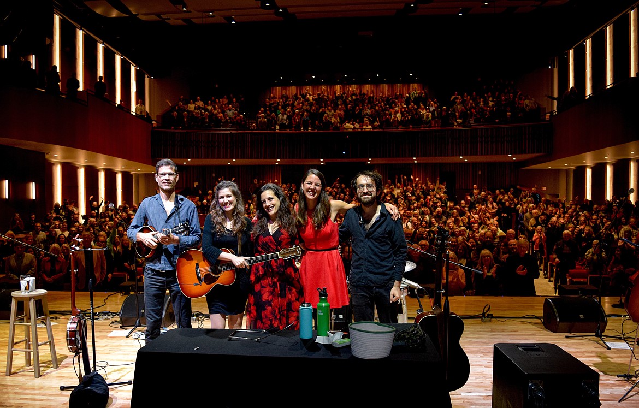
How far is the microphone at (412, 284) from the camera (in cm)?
399.0
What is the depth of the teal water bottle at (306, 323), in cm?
228.3
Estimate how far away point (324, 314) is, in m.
2.291
